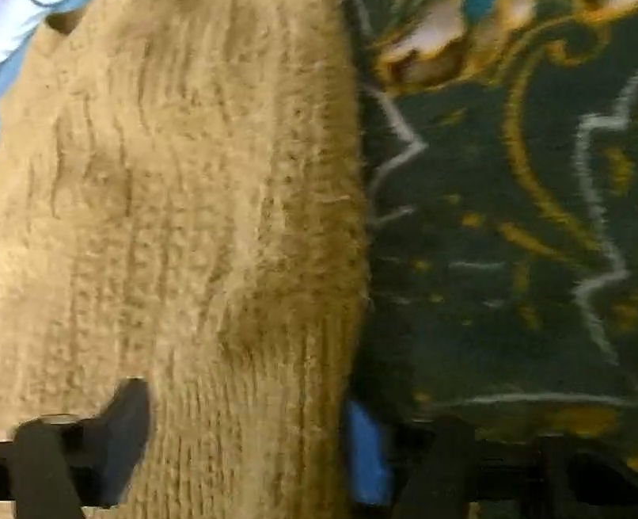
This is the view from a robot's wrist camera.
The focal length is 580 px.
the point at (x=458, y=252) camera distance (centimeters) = 14.8
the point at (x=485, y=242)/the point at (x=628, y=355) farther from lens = point at (x=485, y=242)
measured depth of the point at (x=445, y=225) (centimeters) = 15.3
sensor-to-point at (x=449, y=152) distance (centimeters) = 16.1
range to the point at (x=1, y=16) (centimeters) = 63.3
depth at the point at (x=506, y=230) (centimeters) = 14.0
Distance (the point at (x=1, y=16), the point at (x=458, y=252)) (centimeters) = 72.1
